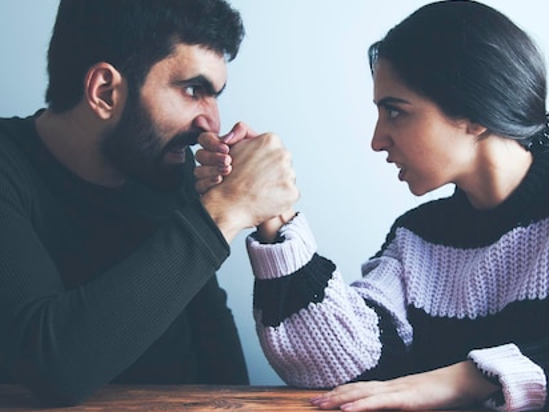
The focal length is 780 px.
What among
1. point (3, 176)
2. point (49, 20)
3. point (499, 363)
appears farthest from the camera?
point (49, 20)

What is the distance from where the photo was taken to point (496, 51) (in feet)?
4.17

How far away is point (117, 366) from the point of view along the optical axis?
1.11 metres

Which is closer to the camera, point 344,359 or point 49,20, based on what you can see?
point 344,359

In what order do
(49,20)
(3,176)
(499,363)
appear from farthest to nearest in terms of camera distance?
(49,20) > (3,176) > (499,363)

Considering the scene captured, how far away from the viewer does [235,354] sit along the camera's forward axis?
5.47 feet

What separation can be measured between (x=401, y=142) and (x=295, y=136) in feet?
1.47

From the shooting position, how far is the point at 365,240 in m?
1.76

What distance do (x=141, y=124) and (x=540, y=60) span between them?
2.31 ft

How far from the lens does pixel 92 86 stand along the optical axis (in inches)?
55.5

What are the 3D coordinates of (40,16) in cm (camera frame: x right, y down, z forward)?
(-51, -41, 173)

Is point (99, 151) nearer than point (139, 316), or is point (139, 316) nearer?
point (139, 316)

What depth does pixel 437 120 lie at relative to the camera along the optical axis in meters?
1.30

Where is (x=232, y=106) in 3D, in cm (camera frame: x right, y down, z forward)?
(-9, -22, 174)

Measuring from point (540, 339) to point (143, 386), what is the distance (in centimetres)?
65

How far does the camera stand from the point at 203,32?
142 centimetres

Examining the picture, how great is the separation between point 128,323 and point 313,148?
755mm

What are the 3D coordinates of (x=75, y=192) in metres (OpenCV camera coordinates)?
(-0.36, -0.02, 1.43)

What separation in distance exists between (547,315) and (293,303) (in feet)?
1.33

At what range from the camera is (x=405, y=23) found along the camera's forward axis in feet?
4.39

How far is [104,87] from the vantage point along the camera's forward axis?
4.66 feet

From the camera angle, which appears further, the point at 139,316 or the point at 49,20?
the point at 49,20

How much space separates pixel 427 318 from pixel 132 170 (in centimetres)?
60
